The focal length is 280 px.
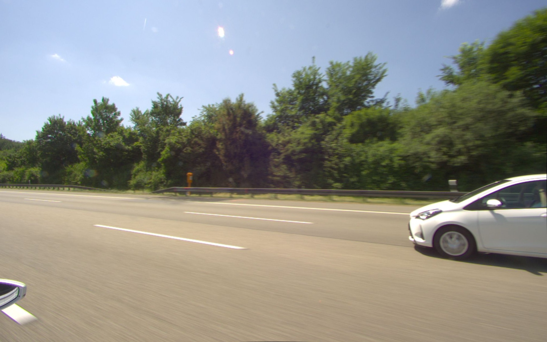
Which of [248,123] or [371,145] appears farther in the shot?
[248,123]

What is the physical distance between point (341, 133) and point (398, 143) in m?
5.00

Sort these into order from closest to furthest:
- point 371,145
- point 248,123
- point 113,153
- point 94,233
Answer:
point 94,233 → point 371,145 → point 248,123 → point 113,153

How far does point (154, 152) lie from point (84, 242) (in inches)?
1332

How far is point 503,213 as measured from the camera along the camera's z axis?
472 cm

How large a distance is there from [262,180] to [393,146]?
1218 centimetres

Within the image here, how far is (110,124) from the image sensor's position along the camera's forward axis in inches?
1808

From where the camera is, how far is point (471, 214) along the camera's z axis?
515cm

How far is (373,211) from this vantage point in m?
12.4

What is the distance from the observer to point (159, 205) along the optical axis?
15.2 meters

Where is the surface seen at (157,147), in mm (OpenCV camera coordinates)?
(-15600, -3647, 37373)

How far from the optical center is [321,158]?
82.0 ft

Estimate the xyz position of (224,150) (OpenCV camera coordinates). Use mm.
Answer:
(-5109, -2562, 29131)

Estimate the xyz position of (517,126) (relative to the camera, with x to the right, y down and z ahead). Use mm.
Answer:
(17105, -3348, 19668)

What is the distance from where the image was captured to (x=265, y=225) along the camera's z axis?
874 centimetres

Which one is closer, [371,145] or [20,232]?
[20,232]

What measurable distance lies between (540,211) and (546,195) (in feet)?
0.86

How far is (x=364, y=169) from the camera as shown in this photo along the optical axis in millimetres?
21818

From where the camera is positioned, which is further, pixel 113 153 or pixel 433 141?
pixel 113 153

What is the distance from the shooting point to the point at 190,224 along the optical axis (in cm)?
900

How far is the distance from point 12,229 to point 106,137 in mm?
38643

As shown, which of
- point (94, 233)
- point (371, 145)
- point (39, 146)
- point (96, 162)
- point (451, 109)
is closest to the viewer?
point (94, 233)

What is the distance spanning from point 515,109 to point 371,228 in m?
15.6
